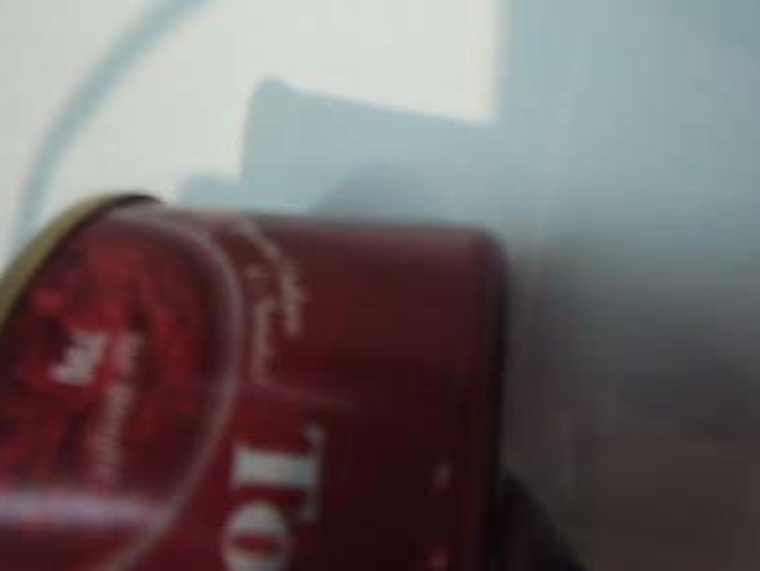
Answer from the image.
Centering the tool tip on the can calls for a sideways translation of 16mm to the left.
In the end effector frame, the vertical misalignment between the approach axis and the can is 22mm up.
